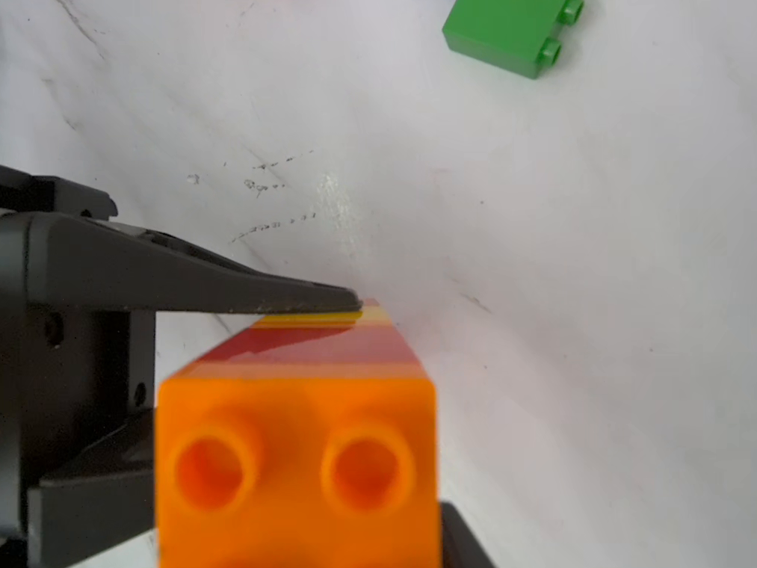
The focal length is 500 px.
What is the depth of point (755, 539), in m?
0.152
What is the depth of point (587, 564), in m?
0.169
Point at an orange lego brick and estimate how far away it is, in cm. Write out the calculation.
Position in the image: (297, 481)
Edges: (157, 516), (438, 513)
Size in pixels = √((438 − 157)² + (516 − 513)²) = 281 px
True size ≈ 3.3 cm
Distance from the camera = focal length × true size / size in pixels = 500 × 3.3 / 281 = 5.9 cm
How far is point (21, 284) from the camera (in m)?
0.113
